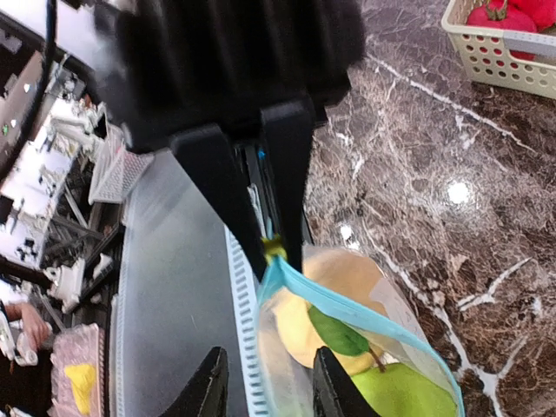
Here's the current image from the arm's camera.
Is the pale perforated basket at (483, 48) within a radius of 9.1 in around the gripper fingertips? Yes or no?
no
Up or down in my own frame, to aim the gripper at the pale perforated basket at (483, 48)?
up
